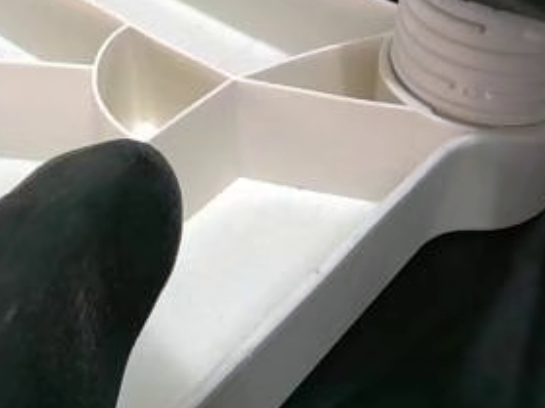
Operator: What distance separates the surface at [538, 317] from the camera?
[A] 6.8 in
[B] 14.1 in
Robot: [A] 6.8 in
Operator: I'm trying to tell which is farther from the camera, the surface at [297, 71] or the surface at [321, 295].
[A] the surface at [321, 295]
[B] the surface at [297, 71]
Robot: [B] the surface at [297, 71]
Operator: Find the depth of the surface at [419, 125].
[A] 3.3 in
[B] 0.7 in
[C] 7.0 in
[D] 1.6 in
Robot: [C] 7.0 in
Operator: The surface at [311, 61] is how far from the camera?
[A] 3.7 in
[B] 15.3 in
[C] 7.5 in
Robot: [C] 7.5 in
